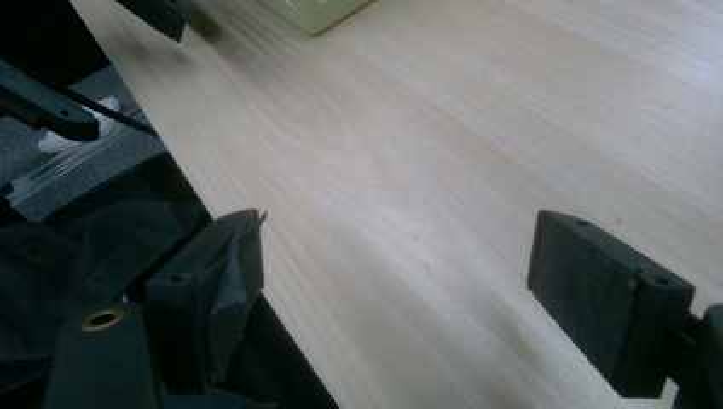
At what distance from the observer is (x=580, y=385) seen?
107 mm

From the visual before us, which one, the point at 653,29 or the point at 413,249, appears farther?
the point at 653,29

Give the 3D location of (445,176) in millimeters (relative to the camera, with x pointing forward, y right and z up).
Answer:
(151, 35, 11)

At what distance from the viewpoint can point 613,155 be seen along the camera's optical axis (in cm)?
14.4

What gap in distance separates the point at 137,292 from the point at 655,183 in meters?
0.285

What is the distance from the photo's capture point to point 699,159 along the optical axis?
0.137 meters

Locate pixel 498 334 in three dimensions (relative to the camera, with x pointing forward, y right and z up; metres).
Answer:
(0.117, 0.044, -0.042)

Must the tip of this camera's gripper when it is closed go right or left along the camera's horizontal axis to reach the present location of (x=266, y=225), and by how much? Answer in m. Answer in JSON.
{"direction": "left", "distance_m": 0.047}

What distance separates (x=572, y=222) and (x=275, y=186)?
0.117 m

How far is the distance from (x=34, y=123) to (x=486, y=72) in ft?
0.676

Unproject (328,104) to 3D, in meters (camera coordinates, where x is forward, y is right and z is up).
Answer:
(0.183, -0.016, 0.049)

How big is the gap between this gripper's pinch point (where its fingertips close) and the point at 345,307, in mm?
37

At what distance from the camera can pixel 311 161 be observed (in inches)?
6.56

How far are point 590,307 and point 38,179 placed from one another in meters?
1.451

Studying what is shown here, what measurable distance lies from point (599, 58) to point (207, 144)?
0.626 feet

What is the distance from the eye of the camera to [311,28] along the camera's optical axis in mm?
206

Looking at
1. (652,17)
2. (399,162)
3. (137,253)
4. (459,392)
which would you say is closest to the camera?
(459,392)

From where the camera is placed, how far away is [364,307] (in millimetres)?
129

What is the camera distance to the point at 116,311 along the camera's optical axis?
0.204ft

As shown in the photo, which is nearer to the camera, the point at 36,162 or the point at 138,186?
the point at 138,186

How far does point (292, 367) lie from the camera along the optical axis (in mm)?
219

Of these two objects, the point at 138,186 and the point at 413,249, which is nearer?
the point at 413,249

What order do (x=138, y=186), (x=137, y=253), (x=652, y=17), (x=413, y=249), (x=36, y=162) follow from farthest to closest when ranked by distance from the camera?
(x=36, y=162)
(x=138, y=186)
(x=137, y=253)
(x=652, y=17)
(x=413, y=249)

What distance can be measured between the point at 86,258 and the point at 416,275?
25.3 centimetres

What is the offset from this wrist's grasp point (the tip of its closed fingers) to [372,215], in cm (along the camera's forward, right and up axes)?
(3.5, -0.4, 0.2)

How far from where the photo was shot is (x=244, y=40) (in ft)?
0.732

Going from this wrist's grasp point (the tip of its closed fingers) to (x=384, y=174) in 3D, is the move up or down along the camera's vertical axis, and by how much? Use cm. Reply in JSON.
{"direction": "up", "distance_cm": 1.9}
